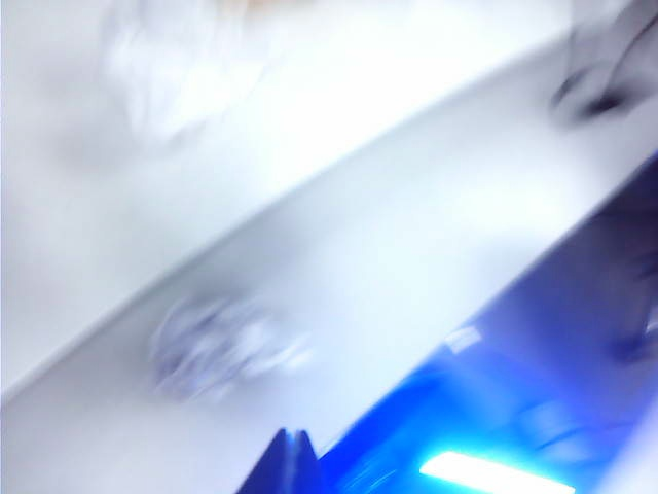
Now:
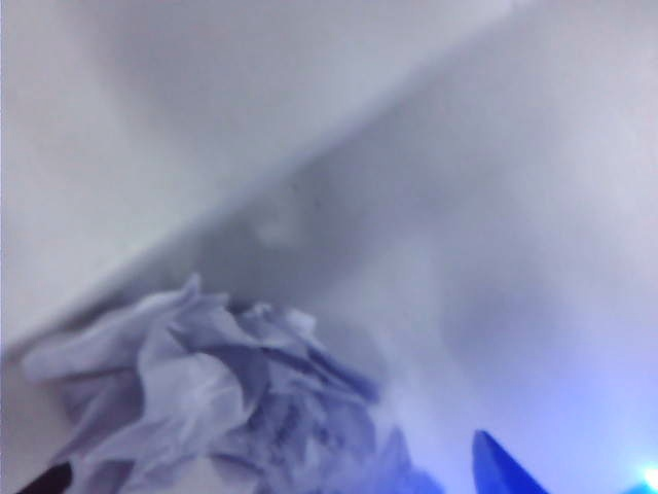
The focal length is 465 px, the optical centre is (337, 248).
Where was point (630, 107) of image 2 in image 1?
[377, 206]
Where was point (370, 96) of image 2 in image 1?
[272, 207]
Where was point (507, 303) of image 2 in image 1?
[341, 289]
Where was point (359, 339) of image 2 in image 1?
[277, 310]
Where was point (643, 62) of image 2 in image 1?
[378, 189]
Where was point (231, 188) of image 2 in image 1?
[215, 247]
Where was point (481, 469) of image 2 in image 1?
on the gripper
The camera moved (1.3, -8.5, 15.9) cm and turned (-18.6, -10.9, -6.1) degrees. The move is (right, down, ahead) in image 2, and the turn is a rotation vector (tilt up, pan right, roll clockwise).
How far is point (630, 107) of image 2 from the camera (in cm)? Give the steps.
Match in image 1: (377, 206)
Lens distortion: small
Without the rotation = (377, 206) rotated by (18.6, 10.9, 6.1) degrees = (491, 49)
Parallax in x = 491 - 630 = -139 px
Pixels from centre = 491 - 337 = 154 px
Depth = (focal length × move right - pixels from centre × move ahead) / parallax = (465 × 1.3 - 154 × 15.9) / (-139) = (604.5 - 2448.6) / (-139) = -1844.1 / (-139) = 13.3 cm
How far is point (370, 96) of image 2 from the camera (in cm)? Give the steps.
Match in image 1: (272, 207)
Lens distortion: small
Without the rotation = (272, 207) rotated by (18.6, 10.9, 6.1) degrees = (373, 43)
Parallax in y = 43 - 96 = -53 px
Pixels from centre = 43 - 248 = -205 px
Depth = (focal length × move down - pixels from centre × move ahead) / parallax = (465 × (-8.5) - (-205) × 15.9) / (-53) = (-3952.5 - (-3259.5)) / (-53) = -693 / (-53) = 13.1 cm
